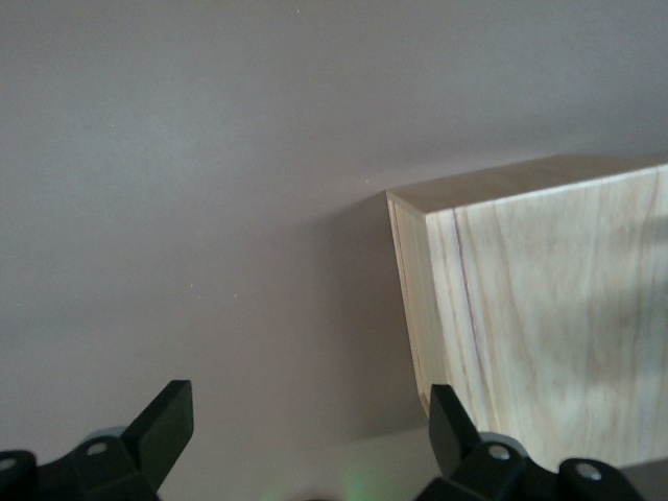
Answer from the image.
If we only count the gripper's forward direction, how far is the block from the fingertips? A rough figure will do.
around 236 mm
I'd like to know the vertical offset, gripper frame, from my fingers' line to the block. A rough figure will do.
up 33 mm
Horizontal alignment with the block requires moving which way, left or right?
right
